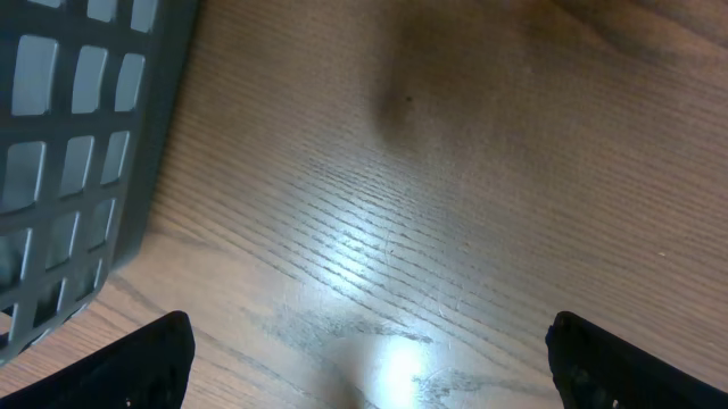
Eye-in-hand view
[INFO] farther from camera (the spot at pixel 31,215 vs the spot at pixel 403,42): The spot at pixel 403,42
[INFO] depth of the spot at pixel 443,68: 7.5 in
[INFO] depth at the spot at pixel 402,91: 7.7 in
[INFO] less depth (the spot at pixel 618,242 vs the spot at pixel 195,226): The spot at pixel 618,242
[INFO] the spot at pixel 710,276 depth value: 7.5 in
